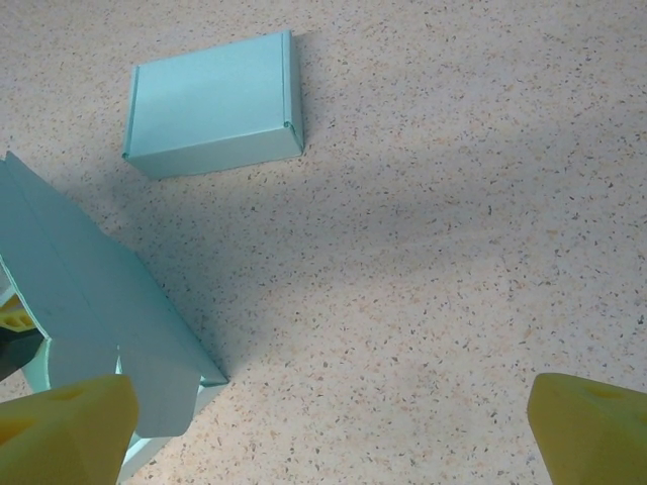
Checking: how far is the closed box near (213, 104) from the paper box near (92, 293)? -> Around 20.4 centimetres
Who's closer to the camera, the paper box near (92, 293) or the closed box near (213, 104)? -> The paper box
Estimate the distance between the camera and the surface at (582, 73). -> Around 31.9 centimetres
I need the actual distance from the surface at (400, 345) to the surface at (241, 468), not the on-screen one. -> Around 14.3 centimetres
